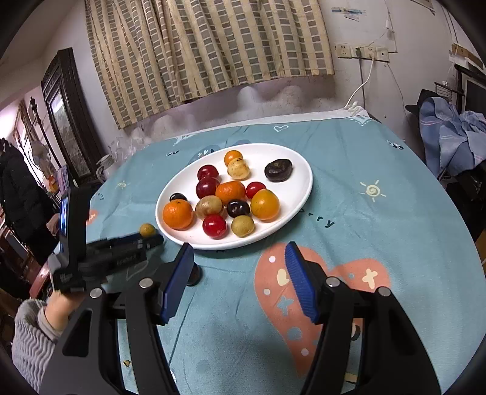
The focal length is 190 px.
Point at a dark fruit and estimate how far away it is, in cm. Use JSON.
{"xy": [277, 170], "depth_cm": 29.3}
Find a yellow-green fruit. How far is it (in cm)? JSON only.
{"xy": [242, 225], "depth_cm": 22.2}
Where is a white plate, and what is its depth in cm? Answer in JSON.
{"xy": [292, 192], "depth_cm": 27.1}
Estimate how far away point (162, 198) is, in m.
0.312
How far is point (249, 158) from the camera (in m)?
0.372
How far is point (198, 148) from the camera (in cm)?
49.5
